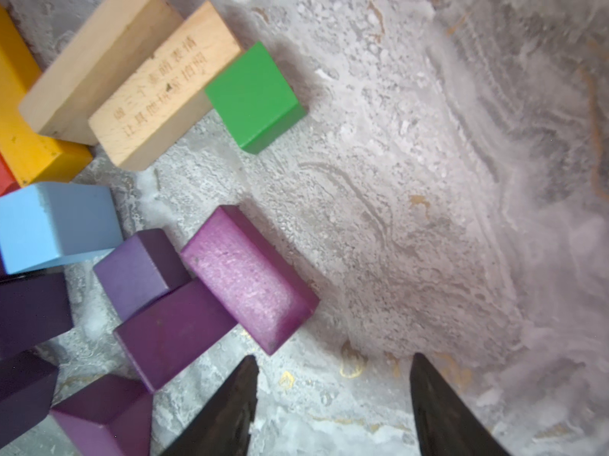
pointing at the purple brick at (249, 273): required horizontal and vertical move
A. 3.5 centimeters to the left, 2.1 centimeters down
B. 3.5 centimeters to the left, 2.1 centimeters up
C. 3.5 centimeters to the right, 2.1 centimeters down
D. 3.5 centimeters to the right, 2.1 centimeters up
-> B
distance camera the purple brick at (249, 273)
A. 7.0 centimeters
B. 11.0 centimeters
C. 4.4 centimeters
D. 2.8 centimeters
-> B
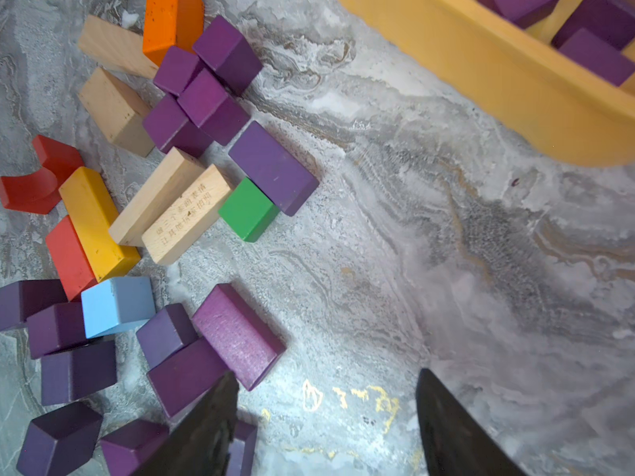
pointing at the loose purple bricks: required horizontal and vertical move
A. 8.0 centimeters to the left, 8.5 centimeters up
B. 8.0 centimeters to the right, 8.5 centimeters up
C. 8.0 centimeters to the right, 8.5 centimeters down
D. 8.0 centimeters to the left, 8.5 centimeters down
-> A
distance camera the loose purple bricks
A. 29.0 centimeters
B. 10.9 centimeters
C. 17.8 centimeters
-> C
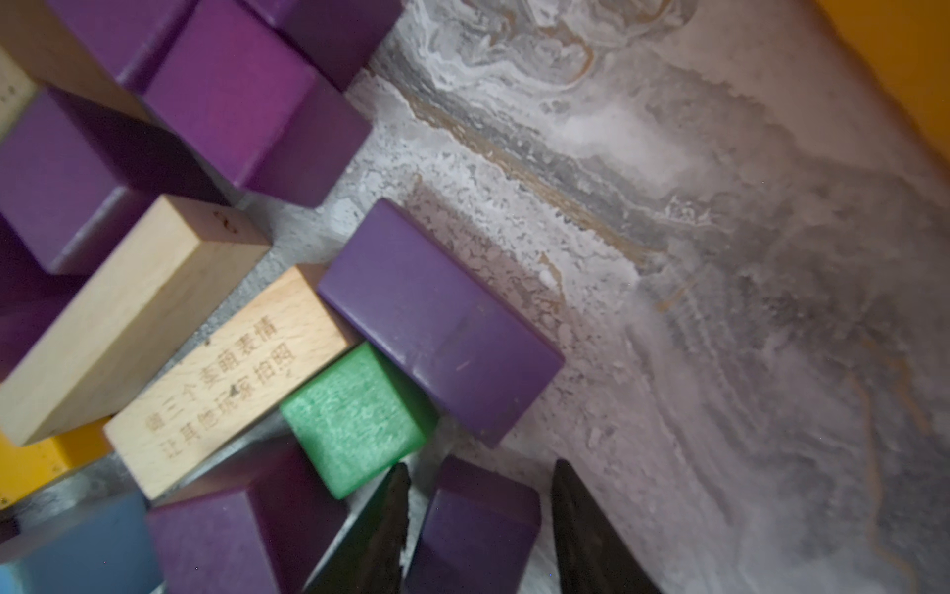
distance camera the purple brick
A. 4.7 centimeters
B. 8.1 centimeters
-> B
